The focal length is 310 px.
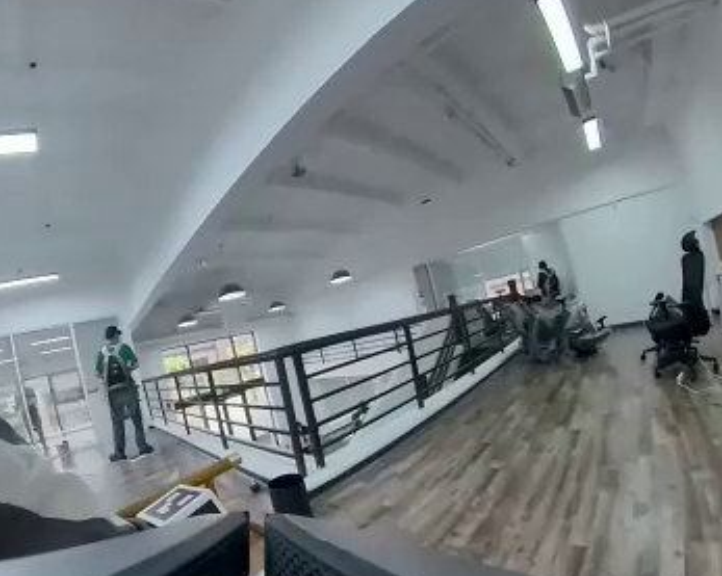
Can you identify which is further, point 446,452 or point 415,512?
point 446,452

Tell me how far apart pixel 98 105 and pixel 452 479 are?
4.062 meters

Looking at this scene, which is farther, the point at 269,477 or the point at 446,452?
the point at 446,452

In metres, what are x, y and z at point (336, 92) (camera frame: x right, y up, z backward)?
(-0.073, 0.952, -1.483)

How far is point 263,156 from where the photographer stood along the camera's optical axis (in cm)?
179.7

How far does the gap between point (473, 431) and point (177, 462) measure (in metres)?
2.944

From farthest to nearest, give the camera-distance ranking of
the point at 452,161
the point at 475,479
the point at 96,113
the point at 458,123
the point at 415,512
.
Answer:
the point at 452,161, the point at 458,123, the point at 96,113, the point at 475,479, the point at 415,512

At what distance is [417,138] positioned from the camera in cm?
471.9

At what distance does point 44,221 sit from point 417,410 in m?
5.387

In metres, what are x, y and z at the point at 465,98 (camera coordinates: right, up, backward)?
(1.386, 2.364, -3.915)

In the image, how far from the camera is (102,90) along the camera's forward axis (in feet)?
6.503

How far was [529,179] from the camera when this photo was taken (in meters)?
5.975

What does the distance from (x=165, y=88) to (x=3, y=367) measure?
495.5cm

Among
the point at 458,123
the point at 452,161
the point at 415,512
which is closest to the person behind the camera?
the point at 415,512

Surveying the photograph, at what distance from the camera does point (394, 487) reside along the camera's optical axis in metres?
1.740

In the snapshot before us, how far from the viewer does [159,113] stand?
255.4 centimetres

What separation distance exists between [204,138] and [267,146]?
966 mm

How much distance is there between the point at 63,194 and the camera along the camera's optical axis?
2.769 m

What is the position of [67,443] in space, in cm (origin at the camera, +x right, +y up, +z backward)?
(-469.9, -242.8, -318.1)

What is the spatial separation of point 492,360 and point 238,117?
4.482 meters

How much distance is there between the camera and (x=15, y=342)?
3.034 meters

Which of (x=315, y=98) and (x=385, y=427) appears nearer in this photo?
(x=315, y=98)

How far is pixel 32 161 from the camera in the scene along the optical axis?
209.4cm
